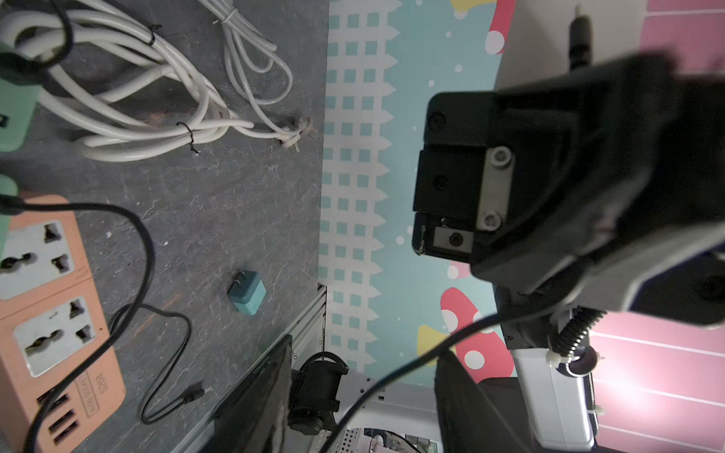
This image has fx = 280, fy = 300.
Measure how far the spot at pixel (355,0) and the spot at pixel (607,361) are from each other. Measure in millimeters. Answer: About 991 mm
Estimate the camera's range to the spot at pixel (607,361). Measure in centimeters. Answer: About 64.1 cm
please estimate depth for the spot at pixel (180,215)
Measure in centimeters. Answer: About 28.7 cm
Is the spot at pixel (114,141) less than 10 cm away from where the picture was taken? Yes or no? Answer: No
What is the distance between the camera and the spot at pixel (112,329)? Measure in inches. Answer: About 9.2 in
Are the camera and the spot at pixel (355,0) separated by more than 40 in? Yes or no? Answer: No
